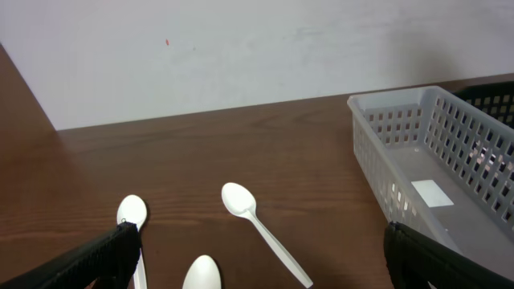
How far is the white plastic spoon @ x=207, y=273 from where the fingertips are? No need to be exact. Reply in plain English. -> Straight-line range from the fingertips to the white plastic spoon @ x=207, y=273: 193 mm.
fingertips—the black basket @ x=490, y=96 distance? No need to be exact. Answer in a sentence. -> The distance separating the black basket @ x=490, y=96 from the fingertips is 413 mm.
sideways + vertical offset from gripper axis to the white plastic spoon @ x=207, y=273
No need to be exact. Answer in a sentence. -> Move the gripper 50 mm to the left and 155 mm down.
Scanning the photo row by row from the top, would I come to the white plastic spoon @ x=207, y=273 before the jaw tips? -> No.
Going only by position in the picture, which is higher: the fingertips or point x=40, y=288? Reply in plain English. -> The fingertips are higher in the picture.
